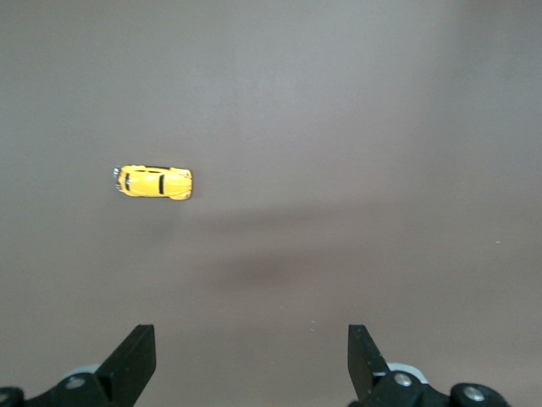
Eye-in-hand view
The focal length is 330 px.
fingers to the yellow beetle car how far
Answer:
Something like 0.382 m.
